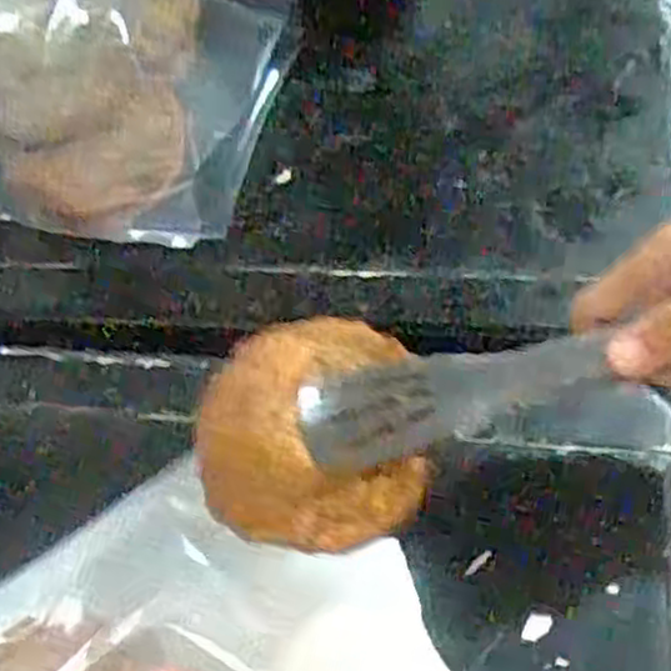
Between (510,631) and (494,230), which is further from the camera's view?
(494,230)

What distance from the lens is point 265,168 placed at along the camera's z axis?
0.563 metres

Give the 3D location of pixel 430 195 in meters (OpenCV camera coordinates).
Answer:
(0.055, -0.080, 0.554)

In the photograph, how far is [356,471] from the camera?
1.168 feet

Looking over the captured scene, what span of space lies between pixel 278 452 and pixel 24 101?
0.318 m

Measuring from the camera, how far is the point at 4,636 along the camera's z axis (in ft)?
1.340

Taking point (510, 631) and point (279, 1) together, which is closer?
point (510, 631)

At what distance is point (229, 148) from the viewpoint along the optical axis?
55.8cm

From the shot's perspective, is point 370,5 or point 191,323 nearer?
point 191,323

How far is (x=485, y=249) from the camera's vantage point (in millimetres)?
534

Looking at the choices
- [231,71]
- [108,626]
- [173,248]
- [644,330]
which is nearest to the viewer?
[644,330]

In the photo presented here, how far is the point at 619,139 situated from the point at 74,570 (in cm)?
39.5

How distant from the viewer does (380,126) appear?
57.6 centimetres

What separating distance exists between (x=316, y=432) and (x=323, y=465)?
1.3cm

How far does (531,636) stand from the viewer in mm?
413

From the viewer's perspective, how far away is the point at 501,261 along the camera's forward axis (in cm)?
52.9

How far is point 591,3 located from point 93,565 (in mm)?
460

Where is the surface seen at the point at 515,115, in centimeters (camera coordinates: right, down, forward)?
(10.8, -13.1, 58.3)

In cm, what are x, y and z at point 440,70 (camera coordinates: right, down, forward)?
(6.4, -15.9, 59.1)

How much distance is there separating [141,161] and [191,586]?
0.257m

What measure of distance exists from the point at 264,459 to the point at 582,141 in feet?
1.048

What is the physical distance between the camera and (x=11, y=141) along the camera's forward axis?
1.840 ft

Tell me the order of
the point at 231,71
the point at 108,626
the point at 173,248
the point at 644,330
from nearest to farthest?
the point at 644,330, the point at 108,626, the point at 173,248, the point at 231,71
